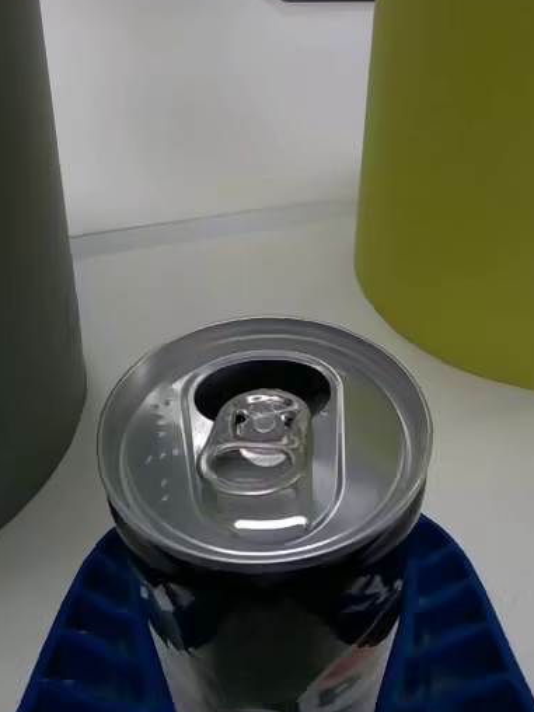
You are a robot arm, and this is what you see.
I'm checking: point (0,174) further than 5 cm from the camera? Yes or no? -> Yes.
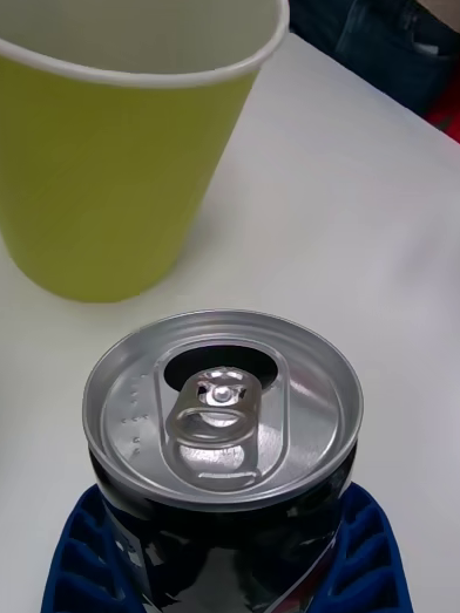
I'm checking: point (90,246) further than 60 cm from the camera? Yes or no? -> No.
